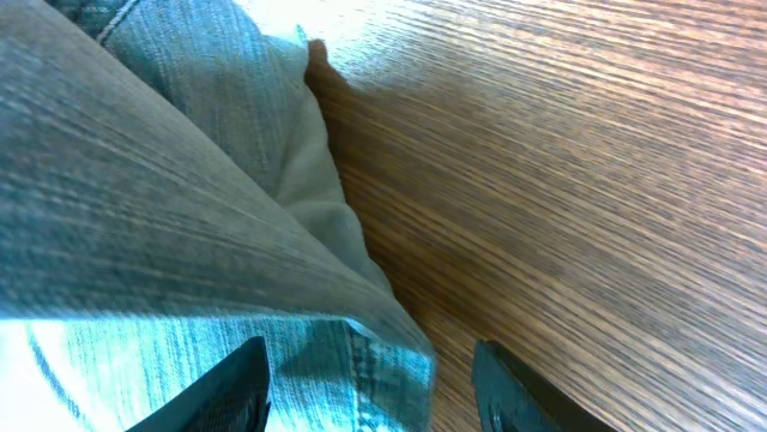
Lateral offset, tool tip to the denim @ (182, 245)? 3.3 centimeters left
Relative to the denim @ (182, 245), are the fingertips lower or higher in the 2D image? lower
